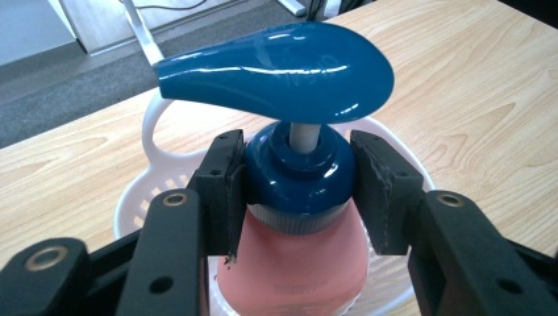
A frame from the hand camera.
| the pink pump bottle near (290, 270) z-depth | 3.7 inches |
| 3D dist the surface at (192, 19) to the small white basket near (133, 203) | 61.3 inches |
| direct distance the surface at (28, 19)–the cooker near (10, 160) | no cooker in view |
